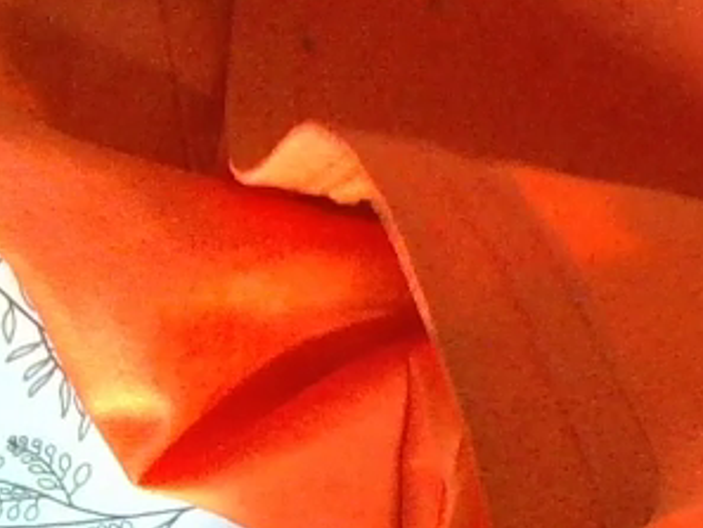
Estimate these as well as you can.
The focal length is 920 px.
For my depth test, please say which of the seamed hem at pixel (524, 415) and point (583, 5) is the farther object. Answer in a sentence.
Of the seamed hem at pixel (524, 415) and point (583, 5), the more distant from the viewpoint is point (583, 5).
Camera distance of point (207, 346)? Answer in a sentence.
Measured from the camera, point (207, 346) is 0.178 m away.
If I'm looking through this camera, how far away is point (431, 479)? Answer in a sentence.
In camera coordinates, point (431, 479) has a depth of 0.187 m.
From this vantage point, how far off is point (93, 188)? Answer in a sentence.
Point (93, 188) sits 0.170 m from the camera.
Find the depth of point (339, 124). Answer in a sentence.
Relative to the camera, point (339, 124) sits at a depth of 0.192 m.
From the camera, how far is point (645, 178)? Answer in a sentence.
Point (645, 178) lies at roughly 0.211 m from the camera.
